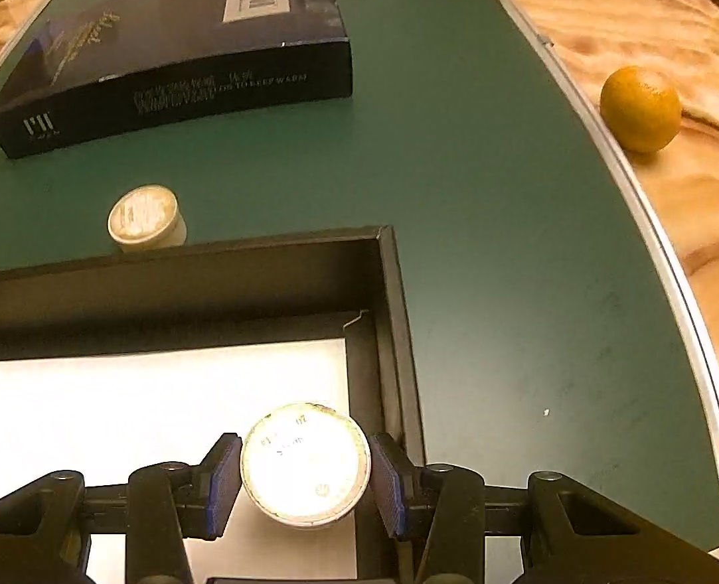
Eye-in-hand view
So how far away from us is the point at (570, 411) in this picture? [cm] 21.6 cm, roughly.
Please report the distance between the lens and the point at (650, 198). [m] 0.307 m.
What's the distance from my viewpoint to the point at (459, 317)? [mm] Maybe 242 mm.
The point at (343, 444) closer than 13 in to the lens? yes
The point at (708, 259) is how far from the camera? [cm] It's about 28.1 cm away.
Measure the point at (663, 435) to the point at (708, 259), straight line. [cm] ~14.8 cm
